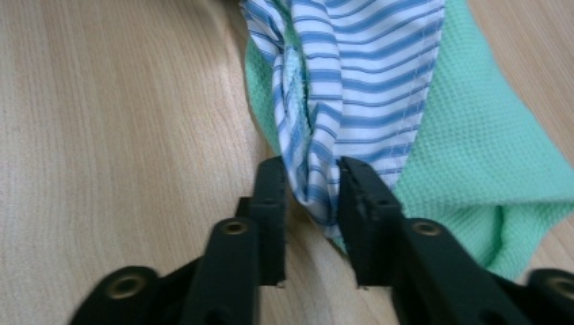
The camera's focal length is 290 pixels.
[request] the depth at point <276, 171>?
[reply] approximately 9.0 centimetres
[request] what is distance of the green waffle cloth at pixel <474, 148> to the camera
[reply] approximately 12.7 centimetres
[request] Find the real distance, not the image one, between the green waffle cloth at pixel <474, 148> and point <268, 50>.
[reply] approximately 9.7 centimetres
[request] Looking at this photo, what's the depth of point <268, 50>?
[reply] approximately 11.0 centimetres
